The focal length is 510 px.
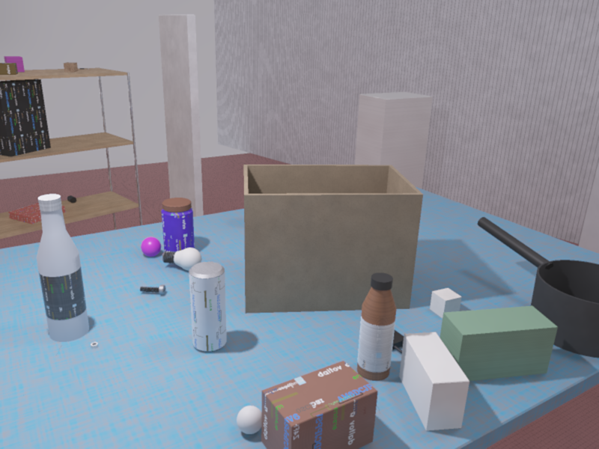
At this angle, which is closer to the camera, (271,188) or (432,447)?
(432,447)

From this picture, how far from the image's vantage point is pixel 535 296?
0.88 metres

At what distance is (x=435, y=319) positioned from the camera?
91.3cm

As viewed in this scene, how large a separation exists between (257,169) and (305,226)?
21.3cm

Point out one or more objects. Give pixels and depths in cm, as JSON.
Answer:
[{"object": "box", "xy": [433, 381], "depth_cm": 63.3}, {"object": "bottle", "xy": [61, 275], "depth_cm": 77.7}, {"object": "ball", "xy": [249, 420], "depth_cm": 62.7}, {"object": "can", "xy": [208, 306], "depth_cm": 76.8}]

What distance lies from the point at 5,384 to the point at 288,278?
44.9 centimetres

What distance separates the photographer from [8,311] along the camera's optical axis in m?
0.90

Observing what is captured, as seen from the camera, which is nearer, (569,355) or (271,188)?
(569,355)

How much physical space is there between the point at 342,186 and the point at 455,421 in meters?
0.53

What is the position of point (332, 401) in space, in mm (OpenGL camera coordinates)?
(37, -202, -588)

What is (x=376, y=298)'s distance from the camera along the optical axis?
71.0 cm

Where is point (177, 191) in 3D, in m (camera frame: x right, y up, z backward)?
(-0.557, 0.149, -2.355)

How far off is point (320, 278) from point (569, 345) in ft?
1.37

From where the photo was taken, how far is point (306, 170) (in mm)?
1032

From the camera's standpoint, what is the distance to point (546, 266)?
924 millimetres

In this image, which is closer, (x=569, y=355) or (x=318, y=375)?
(x=318, y=375)

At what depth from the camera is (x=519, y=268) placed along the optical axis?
112.3 cm

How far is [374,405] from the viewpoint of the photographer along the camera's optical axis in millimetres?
614
